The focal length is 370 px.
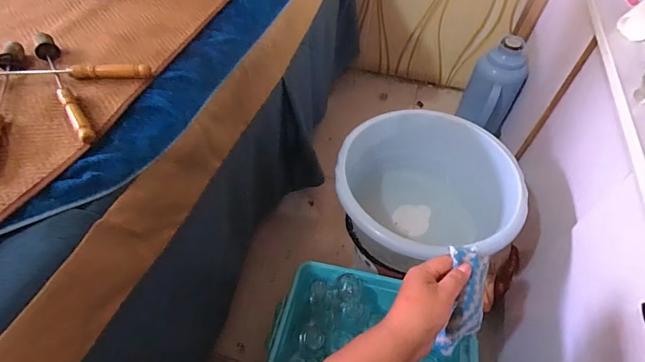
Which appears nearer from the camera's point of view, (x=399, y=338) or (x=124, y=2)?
(x=399, y=338)

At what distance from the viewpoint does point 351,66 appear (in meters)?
1.445

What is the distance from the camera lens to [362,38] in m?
1.391

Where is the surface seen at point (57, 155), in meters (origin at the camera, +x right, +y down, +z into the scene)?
(-0.301, -0.029, 0.427)

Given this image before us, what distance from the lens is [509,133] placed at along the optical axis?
3.790 feet

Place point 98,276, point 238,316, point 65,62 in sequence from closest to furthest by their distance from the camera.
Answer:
1. point 98,276
2. point 65,62
3. point 238,316

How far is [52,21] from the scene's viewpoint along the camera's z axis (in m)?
0.599

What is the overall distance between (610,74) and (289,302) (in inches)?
28.00

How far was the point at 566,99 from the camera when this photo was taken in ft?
2.756

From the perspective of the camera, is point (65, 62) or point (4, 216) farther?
point (65, 62)

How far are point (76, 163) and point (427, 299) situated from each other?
1.358 feet

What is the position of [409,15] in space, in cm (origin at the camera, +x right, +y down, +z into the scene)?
(30.8, -58.6, 132.2)

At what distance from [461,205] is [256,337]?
59.8 centimetres

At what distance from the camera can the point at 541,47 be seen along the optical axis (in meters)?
1.034

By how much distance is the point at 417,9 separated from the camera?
129.9 cm

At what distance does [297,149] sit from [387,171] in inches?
9.94

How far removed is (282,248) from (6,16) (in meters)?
0.736

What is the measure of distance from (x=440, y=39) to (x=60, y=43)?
1.183 m

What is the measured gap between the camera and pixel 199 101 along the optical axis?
1.729 ft

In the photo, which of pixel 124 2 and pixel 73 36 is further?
pixel 124 2

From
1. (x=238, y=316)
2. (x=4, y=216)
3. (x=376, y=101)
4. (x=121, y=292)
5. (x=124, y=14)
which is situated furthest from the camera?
(x=376, y=101)

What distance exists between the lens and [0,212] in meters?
0.363

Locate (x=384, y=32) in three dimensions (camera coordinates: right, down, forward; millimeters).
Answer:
(229, -550, 1380)
